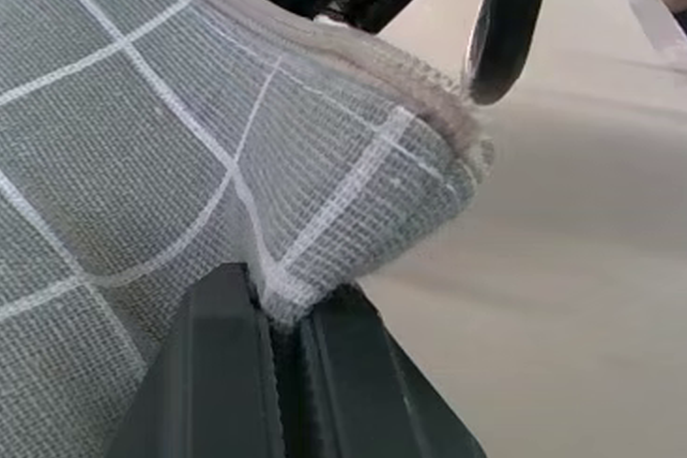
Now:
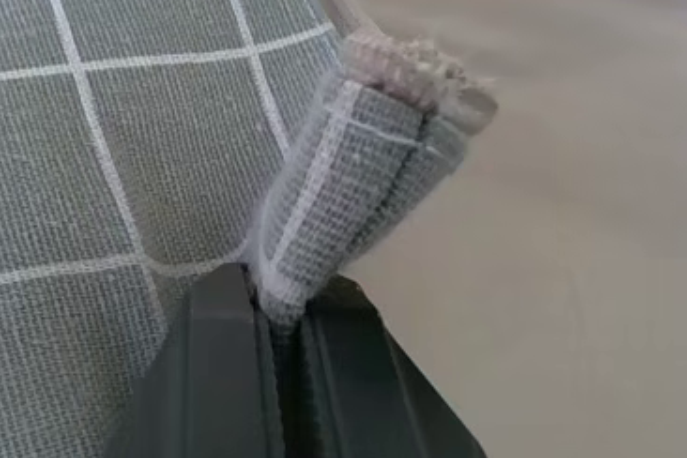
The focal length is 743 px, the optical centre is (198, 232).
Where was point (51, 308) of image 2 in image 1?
moved
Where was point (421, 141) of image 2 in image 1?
moved
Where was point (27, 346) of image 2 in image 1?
moved
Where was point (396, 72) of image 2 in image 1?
moved
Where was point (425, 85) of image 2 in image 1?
moved
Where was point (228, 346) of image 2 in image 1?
on the gripper
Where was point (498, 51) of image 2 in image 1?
hidden
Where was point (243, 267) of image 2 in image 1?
on the gripper
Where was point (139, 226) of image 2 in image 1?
moved
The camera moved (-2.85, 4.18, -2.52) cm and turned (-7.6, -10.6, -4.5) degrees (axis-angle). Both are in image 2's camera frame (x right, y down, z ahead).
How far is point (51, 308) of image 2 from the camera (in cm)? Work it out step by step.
Same point in image 1: it moved, so can't triangulate
Estimated depth ≈ 10.1 cm
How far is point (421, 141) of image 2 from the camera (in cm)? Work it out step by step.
Same point in image 1: it moved, so can't triangulate
Estimated depth ≈ 6.7 cm
